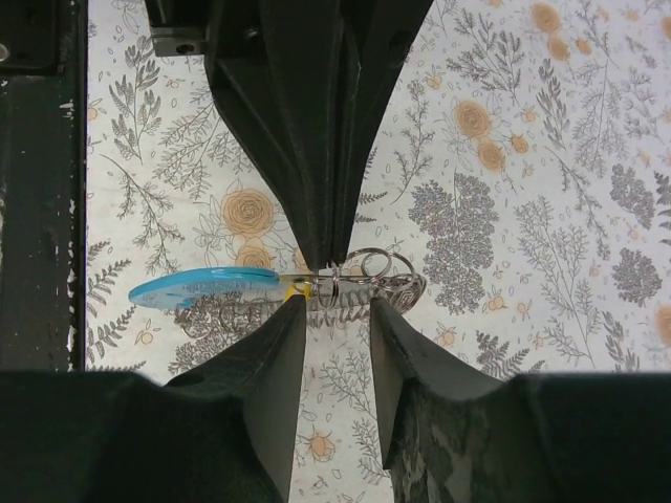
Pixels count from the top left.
Can you see whether the spot at column 591, row 278 or the spot at column 40, row 139 is farther from the camera?
A: the spot at column 40, row 139
B: the spot at column 591, row 278
=> B
What depth does the camera see the spot at column 328, row 29 at?
A: 9.9 cm
B: 34.5 cm
C: 18.5 cm
=> A
what's the real distance the spot at column 166, row 328 to the spot at column 328, row 29
A: 24.4 cm
B: 37.2 cm
=> A
Camera-wise, the spot at column 629, row 258 or the spot at column 166, row 328, which is closer?
A: the spot at column 629, row 258
B: the spot at column 166, row 328
=> B
Please tell me whether the spot at column 440, row 67 or the spot at column 93, row 351 is farther from the camera.
A: the spot at column 440, row 67
B: the spot at column 93, row 351
=> A
Q: distance between the spot at column 591, row 278 and the spot at column 93, row 351?
A: 191.9 cm
B: 20.1 cm
C: 42.7 cm
D: 90.5 cm
=> C
